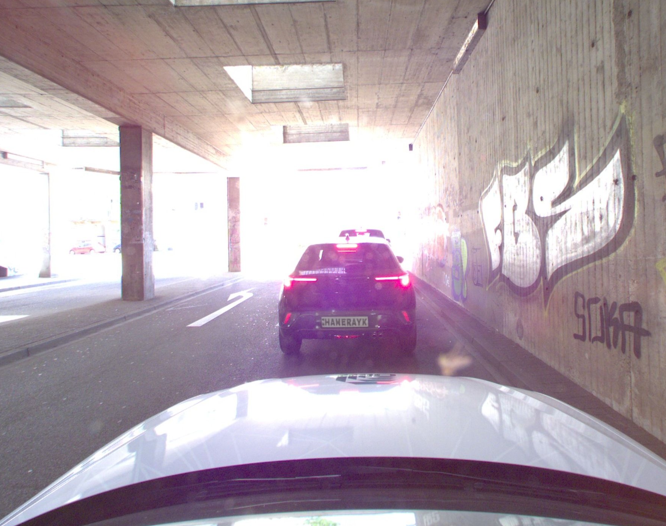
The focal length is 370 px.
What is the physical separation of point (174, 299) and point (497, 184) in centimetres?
760

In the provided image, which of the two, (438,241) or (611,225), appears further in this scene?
(438,241)

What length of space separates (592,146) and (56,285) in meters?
17.3

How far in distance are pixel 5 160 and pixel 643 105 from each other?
19.1m

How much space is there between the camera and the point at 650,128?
2.33m

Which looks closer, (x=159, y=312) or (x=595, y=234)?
(x=595, y=234)

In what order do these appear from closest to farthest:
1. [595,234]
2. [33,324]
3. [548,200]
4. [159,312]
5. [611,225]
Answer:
1. [611,225]
2. [595,234]
3. [548,200]
4. [33,324]
5. [159,312]

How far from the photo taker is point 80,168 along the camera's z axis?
57.4ft

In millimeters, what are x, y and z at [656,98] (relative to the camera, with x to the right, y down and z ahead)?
(2215, -1104, 2253)

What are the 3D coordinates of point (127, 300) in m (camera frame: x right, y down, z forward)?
(-4.71, 0.82, 9.01)

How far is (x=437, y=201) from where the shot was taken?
30.3 feet

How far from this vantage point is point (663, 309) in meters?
2.35

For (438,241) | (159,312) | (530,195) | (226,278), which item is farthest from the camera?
(226,278)

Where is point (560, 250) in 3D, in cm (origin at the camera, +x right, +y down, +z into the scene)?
(234, -12, 357)

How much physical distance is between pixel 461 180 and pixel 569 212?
3.74m

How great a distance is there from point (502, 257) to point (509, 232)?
1.36 ft

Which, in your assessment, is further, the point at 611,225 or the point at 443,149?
the point at 443,149

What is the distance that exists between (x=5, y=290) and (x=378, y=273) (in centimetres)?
1486

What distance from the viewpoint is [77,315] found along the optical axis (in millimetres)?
7345

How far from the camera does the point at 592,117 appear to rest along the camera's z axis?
9.62 feet

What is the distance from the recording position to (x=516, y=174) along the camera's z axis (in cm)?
448

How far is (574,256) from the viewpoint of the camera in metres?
3.36

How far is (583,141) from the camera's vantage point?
3.08 m
